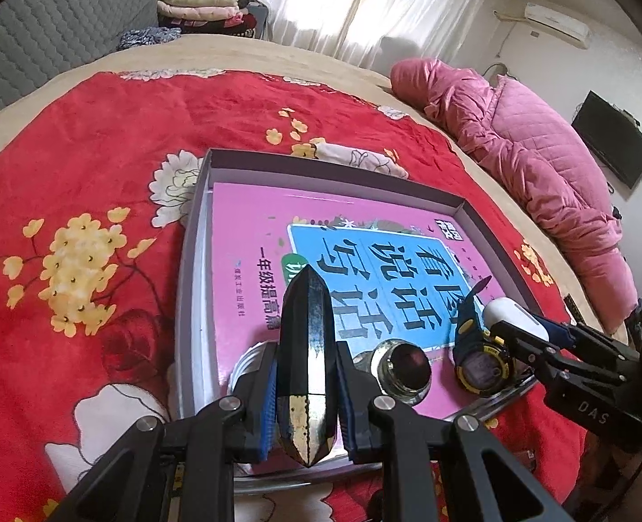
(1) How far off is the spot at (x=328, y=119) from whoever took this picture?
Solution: It's 15.4 inches away.
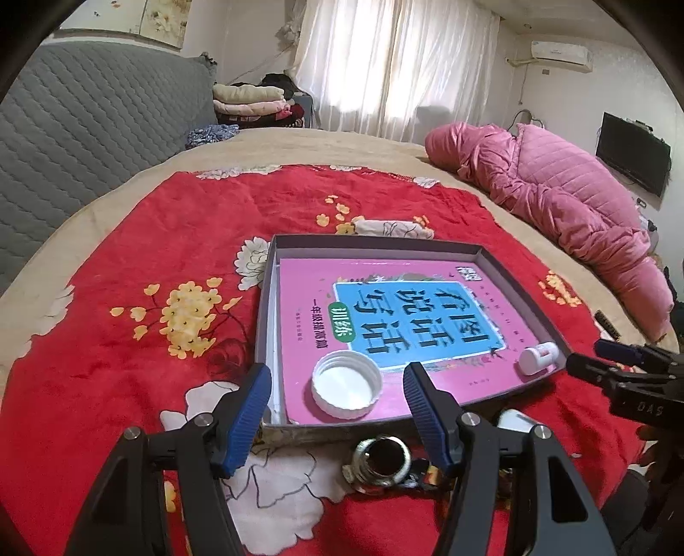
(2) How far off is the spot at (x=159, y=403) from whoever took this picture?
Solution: It's 5.6 inches away.
